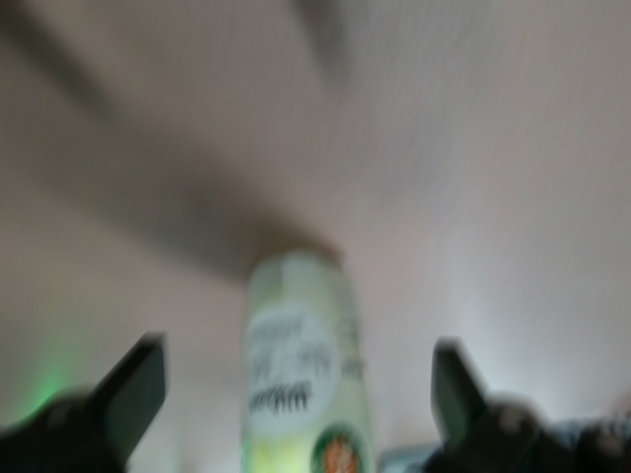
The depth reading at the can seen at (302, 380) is 24.5 centimeters.
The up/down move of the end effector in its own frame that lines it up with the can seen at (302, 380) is 4.4 centimeters down.
